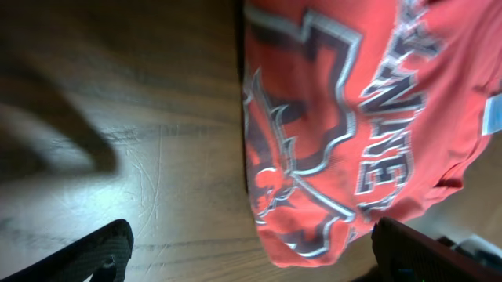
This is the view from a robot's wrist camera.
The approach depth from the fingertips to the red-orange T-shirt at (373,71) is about 4.7 centimetres.
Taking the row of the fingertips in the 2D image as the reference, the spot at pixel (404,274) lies below it.
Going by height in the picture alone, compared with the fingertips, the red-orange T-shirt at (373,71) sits higher.
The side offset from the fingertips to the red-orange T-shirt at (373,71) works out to 5.6 centimetres right.
